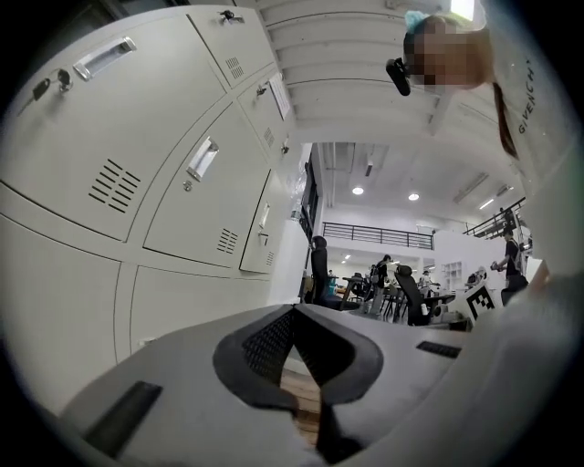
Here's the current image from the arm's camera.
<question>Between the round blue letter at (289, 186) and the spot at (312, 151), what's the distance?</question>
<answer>not in this picture</answer>
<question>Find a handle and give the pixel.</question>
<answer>(203, 158)</answer>
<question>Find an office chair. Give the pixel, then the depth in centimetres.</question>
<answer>(318, 265), 156 centimetres</answer>
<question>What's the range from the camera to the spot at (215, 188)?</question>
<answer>31 centimetres</answer>
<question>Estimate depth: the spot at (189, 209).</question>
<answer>25 centimetres</answer>
